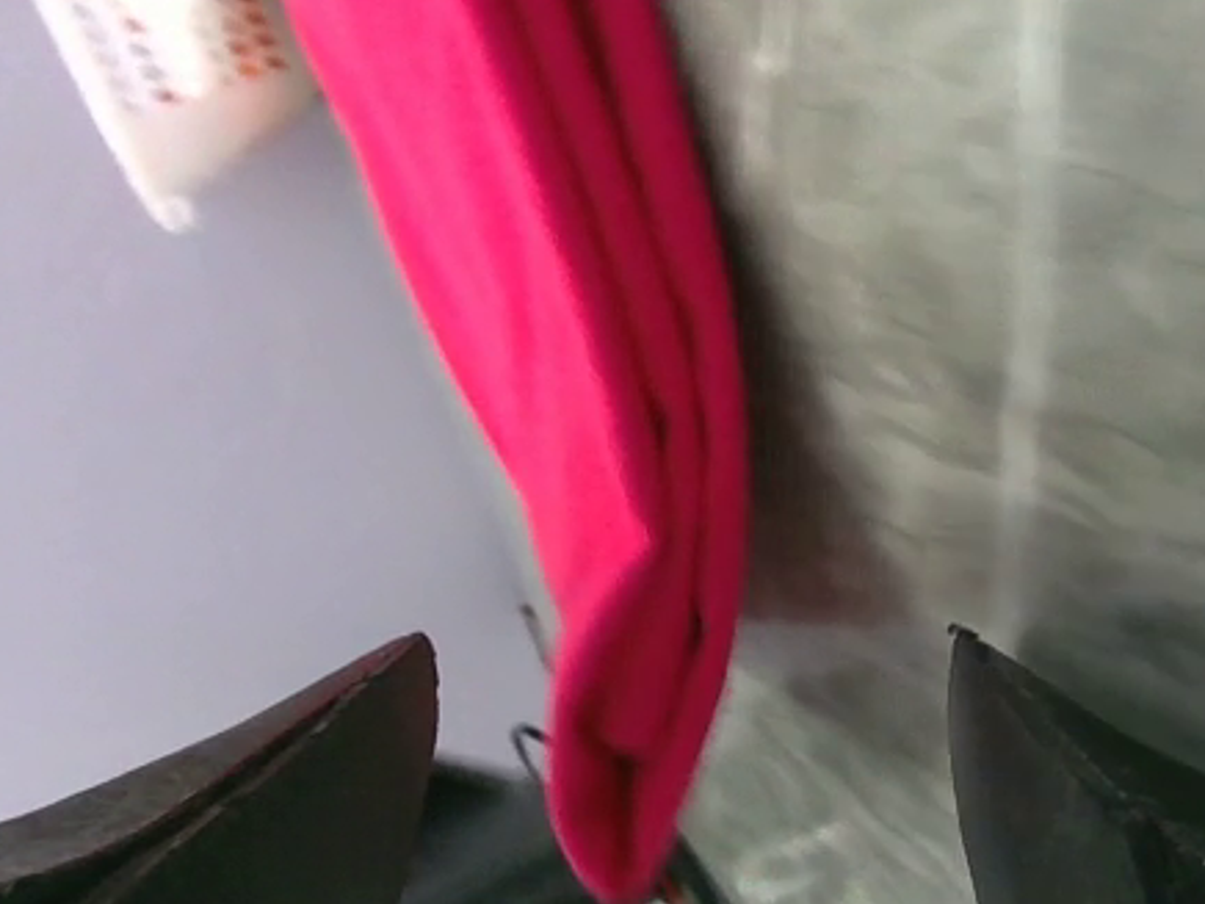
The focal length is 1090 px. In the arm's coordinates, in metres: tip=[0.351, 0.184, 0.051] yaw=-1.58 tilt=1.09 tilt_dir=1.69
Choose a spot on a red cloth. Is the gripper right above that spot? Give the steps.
Red cloth: at (473, 9)
Where the gripper would land: (930, 549)
Error right in the picture ≈ -0.084 m
Error up in the picture ≈ 0.046 m
Picture right, in the arm's axes = (cos(yaw), sin(yaw)) = (cos(-1.58), sin(-1.58)) = (-0.009, -1.000)
Picture up, in the arm's axes = (-sin(yaw), cos(yaw)) = (1.000, -0.009)
Move = error right * picture right + error up * picture up = -0.084 * (-0.009, -1.000) + 0.046 * (1.000, -0.009) = (0.047, 0.084) m
Target = tip + move = (0.351, 0.184) + (0.047, 0.084) = (0.398, 0.268) m
Length of the move = sqrt(0.047^2 + 0.084^2) = 0.096 m
Lined up (within 0.02 m)? 0.096 >= 0.02, so no
